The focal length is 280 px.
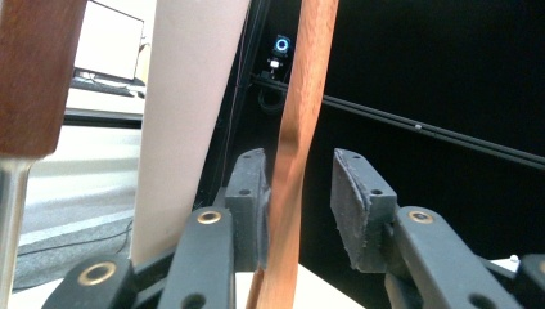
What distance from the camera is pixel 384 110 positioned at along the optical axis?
1129 mm

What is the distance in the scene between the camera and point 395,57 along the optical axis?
3.590 feet

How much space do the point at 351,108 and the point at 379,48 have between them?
262 mm

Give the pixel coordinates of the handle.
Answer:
(309, 63)

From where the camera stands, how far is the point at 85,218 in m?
1.543

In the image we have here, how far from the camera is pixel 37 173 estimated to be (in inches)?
46.81

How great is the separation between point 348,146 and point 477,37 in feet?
1.920

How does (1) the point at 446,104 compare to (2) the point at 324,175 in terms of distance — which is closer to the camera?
(1) the point at 446,104

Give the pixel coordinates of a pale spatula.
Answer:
(187, 97)

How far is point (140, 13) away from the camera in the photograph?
1.536 m

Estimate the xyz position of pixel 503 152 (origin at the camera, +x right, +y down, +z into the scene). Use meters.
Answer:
(0.774, -0.007, 0.930)

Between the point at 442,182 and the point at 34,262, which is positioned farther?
the point at 34,262

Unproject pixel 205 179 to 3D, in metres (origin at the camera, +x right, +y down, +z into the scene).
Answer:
(-0.367, 0.135, 1.502)

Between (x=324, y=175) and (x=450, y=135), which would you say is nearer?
(x=450, y=135)

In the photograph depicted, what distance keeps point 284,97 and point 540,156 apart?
0.997 m

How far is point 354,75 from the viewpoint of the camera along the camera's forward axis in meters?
1.186

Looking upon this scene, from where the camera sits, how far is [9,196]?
8.3cm

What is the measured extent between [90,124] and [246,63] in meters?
0.728

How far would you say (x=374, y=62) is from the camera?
44.76 inches
